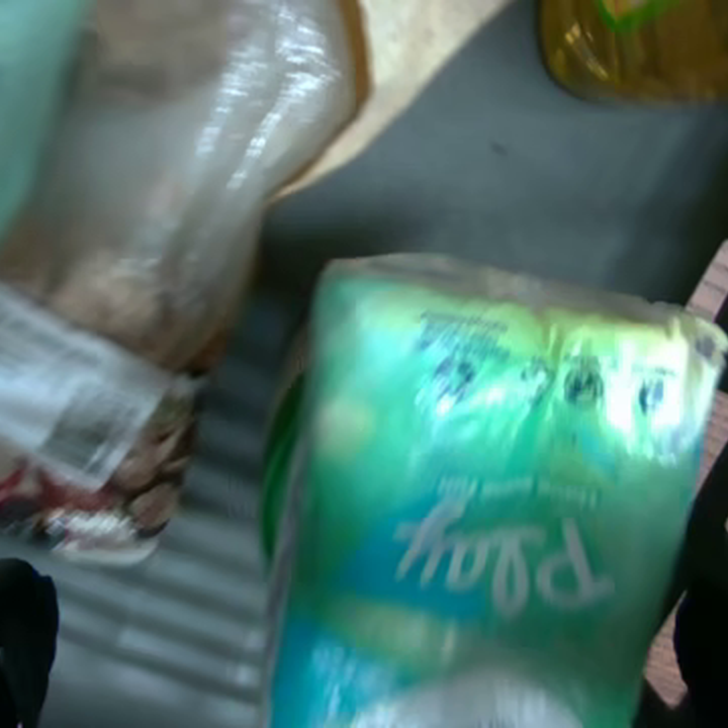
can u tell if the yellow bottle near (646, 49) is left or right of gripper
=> right
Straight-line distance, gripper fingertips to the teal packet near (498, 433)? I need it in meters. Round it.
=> 0.04
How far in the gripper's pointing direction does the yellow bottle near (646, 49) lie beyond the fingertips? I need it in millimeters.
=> 88
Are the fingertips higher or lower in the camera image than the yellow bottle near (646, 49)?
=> lower
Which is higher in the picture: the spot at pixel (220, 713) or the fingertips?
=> the fingertips
